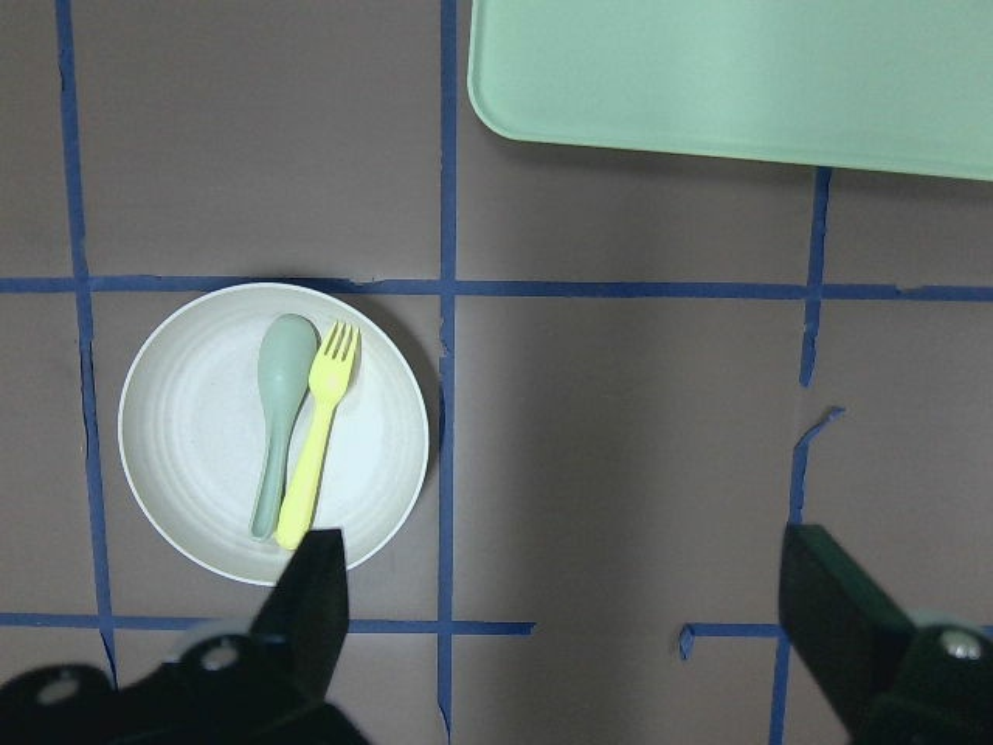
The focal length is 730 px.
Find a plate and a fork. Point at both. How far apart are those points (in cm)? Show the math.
Plate: at (191, 422), depth ≈ 48.2 cm
Fork: at (329, 376), depth ≈ 46.5 cm
Offset across the image ≈ 10.1 cm
Depth offset = 48.2 - 46.5 = 1.7 cm
Distance = sqrt(offset across the image^2 + depth offset^2) = sqrt(10.1^2 + 1.7^2) = 10.2 cm
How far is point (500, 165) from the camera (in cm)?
46.0
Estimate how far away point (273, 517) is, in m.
0.490
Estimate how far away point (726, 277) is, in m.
0.473
